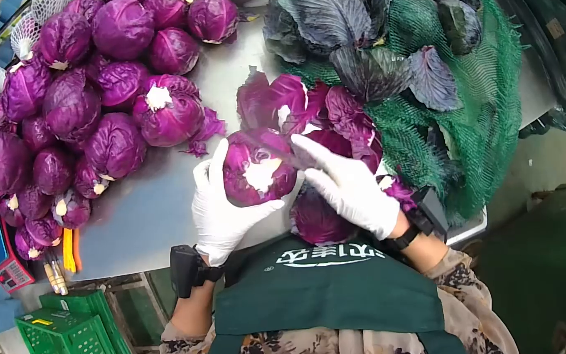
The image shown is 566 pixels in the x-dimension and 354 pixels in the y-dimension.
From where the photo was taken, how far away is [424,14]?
1.090 feet

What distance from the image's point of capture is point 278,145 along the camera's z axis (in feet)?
1.118

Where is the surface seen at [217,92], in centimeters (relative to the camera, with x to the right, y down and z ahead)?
(-12.0, -15.5, 44.2)

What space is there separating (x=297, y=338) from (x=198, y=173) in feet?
0.824

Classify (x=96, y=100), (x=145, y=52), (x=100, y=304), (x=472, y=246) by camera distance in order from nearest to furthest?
(x=96, y=100) → (x=145, y=52) → (x=100, y=304) → (x=472, y=246)

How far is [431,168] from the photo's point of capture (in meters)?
0.385

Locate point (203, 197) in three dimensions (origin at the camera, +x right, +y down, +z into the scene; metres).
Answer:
(-0.110, 0.030, 0.342)

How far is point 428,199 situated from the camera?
288 millimetres

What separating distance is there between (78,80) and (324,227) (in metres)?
0.461

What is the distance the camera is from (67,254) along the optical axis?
1.374ft

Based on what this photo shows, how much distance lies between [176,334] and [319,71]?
0.506m

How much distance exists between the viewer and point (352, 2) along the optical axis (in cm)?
32.0

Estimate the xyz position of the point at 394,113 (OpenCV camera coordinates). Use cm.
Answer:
(19.1, -10.4, 39.4)

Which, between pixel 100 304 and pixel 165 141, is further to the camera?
pixel 100 304

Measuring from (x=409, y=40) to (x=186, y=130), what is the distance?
1.411 ft

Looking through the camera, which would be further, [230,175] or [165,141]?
[165,141]

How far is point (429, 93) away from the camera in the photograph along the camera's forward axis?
42.5 centimetres

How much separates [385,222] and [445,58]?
14.08 inches

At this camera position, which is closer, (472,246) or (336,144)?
(336,144)

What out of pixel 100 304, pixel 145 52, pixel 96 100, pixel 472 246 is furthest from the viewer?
pixel 472 246

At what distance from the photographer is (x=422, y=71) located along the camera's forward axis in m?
0.420

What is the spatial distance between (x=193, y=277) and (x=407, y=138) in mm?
391

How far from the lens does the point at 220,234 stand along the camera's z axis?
338 mm
